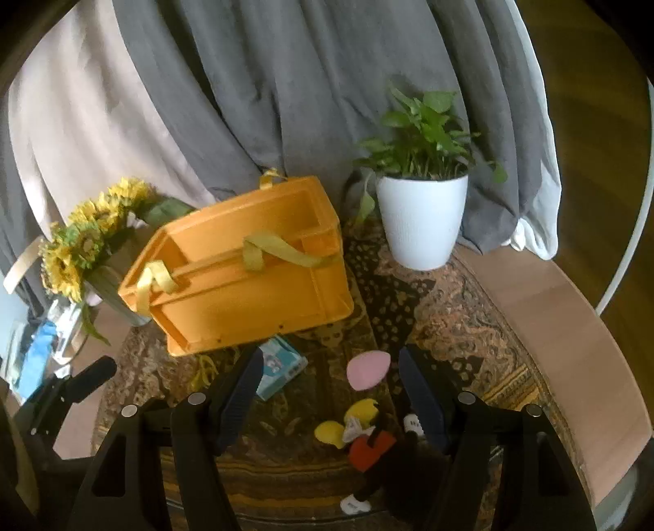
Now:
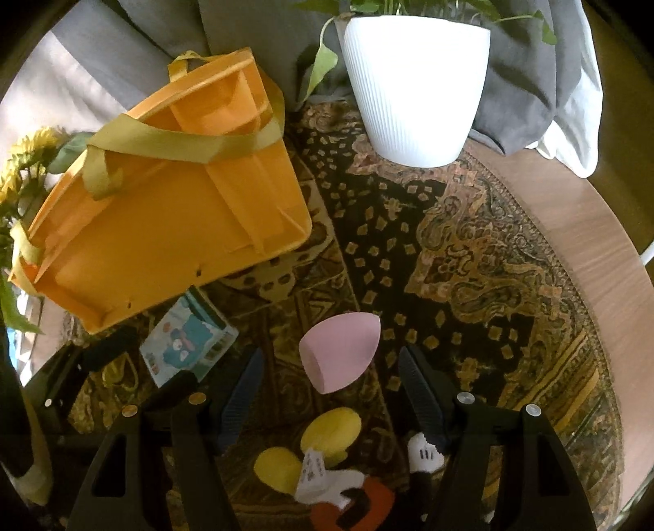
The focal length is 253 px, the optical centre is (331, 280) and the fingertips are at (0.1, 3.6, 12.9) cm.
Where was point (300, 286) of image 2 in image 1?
[345, 340]
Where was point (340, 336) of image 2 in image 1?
[366, 363]
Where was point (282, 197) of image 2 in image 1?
[339, 287]
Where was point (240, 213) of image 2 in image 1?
[318, 295]
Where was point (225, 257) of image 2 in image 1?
[300, 319]
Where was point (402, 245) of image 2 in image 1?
[405, 319]
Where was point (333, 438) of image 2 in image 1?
[363, 411]
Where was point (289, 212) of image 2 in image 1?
[341, 296]
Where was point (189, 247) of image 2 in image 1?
[280, 309]
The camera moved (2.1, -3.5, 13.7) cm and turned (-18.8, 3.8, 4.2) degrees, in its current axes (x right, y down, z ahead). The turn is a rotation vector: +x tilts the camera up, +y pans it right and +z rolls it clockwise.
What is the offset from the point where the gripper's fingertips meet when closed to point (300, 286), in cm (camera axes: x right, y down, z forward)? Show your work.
Same point in image 1: (345, 340)
Lens distortion: too large to triangulate
Depth ≈ 18.1 cm
Right of the camera = (x - centre x) × depth / focal length = (300 - 331) × 18.1 / 253 = -2.2 cm
Down from the camera = (y - centre y) × depth / focal length = (286 - 280) × 18.1 / 253 = 0.4 cm
From the fingertips = (right, down, depth) - fingertips = (-2.2, 0.4, 18.1) - (0.1, 3.6, 12.9) = (-2.3, -3.2, 5.2) cm
Is that point where the fingertips would close? no
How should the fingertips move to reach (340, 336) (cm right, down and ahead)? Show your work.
Same point in image 1: (366, 363)
Lens distortion: small
With the camera's turn undone = (366, 363) rotated by (18.8, -3.8, -4.2) degrees = (350, 275)
Parallax in y = 275 - 336 = -61 px
Pixels from centre = 275 - 280 = -5 px
Depth = (focal length × move down - pixels from centre × move ahead) / parallax = (253 × (-3.5) - (-5) × 13.7) / (-61) = (-885.5 - (-68.5)) / (-61) = -817 / (-61) = 13.4 cm
Right of the camera = (x - centre x) × depth / focal length = (340 - 331) × 13.4 / 253 = 0.5 cm
Down from the camera = (y - centre y) × depth / focal length = (336 - 280) × 13.4 / 253 = 3.0 cm
From the fingertips = (right, down, depth) - fingertips = (0.5, 3.0, 13.4) - (0.1, 3.6, 12.9) = (0.4, -0.6, 0.5) cm
Is that point where the fingertips would close? maybe
